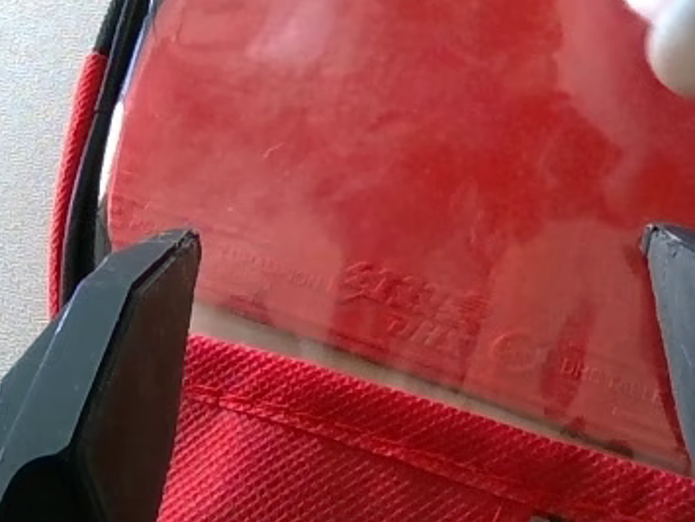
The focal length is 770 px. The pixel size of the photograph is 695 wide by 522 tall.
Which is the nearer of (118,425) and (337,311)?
(118,425)

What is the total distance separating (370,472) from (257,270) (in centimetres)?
4.3

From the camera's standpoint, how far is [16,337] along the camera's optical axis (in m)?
0.158

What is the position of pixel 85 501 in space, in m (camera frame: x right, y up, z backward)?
(-0.026, -0.024, -0.079)

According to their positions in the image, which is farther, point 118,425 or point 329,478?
point 329,478

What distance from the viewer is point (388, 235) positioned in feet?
0.471

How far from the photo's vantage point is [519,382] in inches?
5.28

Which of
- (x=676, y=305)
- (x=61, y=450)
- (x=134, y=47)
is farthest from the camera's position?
(x=134, y=47)

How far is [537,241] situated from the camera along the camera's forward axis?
0.138 metres

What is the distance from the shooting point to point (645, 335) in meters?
0.132

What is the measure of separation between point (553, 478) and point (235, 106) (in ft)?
0.298

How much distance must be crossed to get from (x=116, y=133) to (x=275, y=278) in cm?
4.6

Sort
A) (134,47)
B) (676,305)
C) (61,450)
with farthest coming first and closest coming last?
(134,47) > (676,305) > (61,450)

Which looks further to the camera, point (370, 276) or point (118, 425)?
point (370, 276)

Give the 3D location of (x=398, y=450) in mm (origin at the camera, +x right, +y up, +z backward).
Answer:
(8, -31, -127)

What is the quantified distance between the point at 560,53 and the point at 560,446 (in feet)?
0.239

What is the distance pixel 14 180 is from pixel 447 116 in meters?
0.097

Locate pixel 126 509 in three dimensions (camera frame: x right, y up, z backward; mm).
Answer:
(-24, -27, -86)

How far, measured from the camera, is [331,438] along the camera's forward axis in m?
0.129

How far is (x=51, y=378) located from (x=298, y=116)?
83 mm

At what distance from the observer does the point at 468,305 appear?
0.138 metres

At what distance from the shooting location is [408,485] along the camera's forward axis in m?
0.126

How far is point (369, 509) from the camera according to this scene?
126 mm
